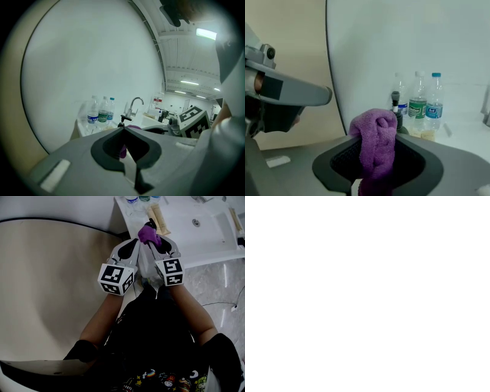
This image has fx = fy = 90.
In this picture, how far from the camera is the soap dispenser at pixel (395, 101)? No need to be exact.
The depth is 14 centimeters.
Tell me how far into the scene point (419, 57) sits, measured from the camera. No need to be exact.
About 33 centimeters from the camera.
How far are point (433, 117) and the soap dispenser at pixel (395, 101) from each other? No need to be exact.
I'd say 24 centimeters.
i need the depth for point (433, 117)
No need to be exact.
Depth: 27 centimeters.
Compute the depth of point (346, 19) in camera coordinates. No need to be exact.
About 45 centimeters from the camera.
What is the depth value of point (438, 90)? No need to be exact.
It's about 26 centimeters away.
